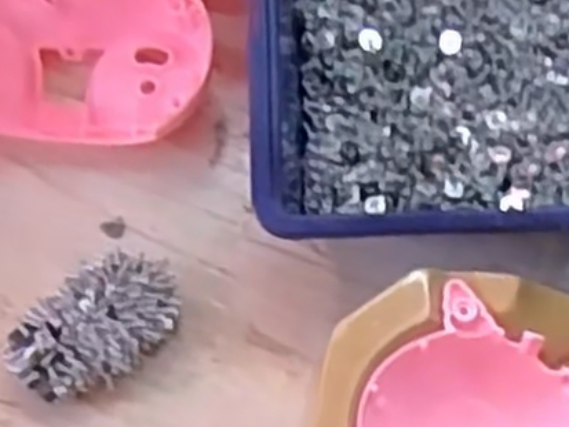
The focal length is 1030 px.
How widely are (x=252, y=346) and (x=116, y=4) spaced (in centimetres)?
13.4

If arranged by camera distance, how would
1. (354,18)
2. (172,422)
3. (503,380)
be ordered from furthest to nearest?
(354,18) > (172,422) > (503,380)

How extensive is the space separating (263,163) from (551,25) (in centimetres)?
12.8

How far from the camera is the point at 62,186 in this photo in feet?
1.21

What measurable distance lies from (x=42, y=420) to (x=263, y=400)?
7.2 centimetres

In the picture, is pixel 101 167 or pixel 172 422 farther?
pixel 101 167

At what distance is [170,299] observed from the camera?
0.33 metres

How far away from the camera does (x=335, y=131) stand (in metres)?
0.35

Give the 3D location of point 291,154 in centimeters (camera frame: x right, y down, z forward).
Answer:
(0.2, -2.0, 34.5)

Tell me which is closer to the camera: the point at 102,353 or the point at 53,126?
the point at 102,353

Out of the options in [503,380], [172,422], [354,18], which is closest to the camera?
[503,380]

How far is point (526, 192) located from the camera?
34.7cm

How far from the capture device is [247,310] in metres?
0.35

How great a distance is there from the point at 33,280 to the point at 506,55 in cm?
18.3

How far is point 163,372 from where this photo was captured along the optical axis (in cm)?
34.1

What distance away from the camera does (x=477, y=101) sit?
1.188 feet

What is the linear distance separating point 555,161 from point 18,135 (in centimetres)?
18.7

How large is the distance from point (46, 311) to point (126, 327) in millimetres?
28

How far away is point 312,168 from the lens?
1.135 feet

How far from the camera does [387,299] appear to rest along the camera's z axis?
0.30 m

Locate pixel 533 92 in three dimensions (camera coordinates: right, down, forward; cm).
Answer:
(8.8, -4.2, 36.2)

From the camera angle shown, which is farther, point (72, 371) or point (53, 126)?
point (53, 126)

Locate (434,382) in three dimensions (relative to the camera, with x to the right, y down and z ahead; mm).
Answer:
(44, 49, 300)
